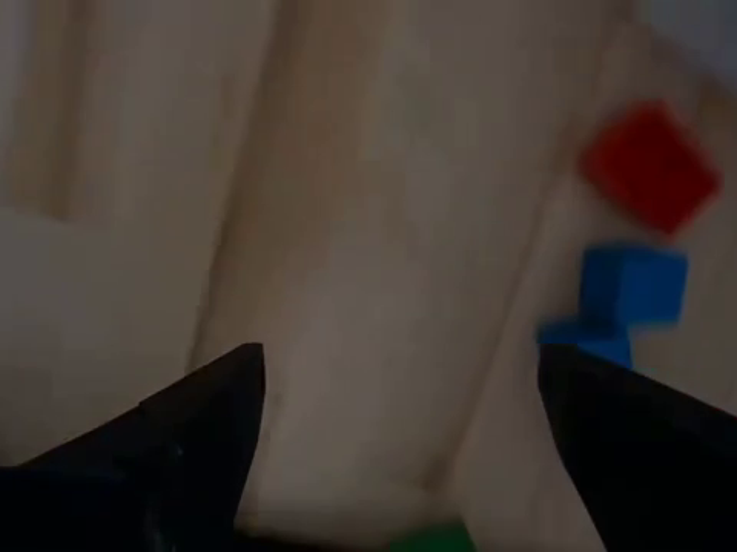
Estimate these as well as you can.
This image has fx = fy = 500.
Q1. Let me know the depth of the point at (360, 463). Round it.
A1. Somewhere near 25 cm.

Q2. Which would the camera see as farther away: the point at (16, 241) or the point at (413, 526)?
A2. That's the point at (413, 526).

Q3. Guess how far the point at (324, 138) is from the lens. Round it.
A3. Roughly 21 cm.

